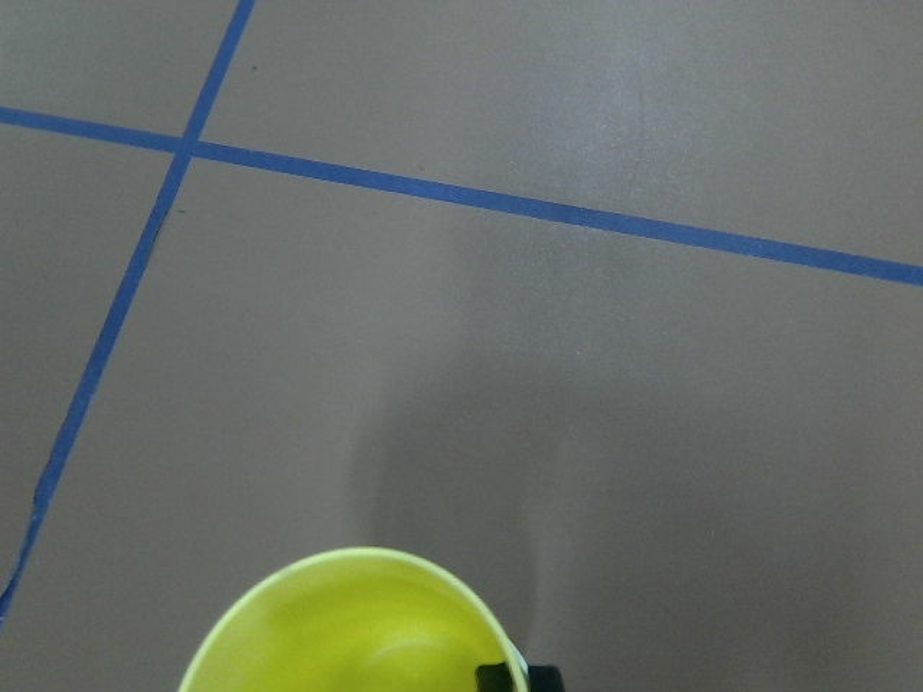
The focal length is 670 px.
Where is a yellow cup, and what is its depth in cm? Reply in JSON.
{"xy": [351, 619], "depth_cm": 21.5}
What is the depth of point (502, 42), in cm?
37.6
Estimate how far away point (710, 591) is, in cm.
28.7
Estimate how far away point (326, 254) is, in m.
0.346
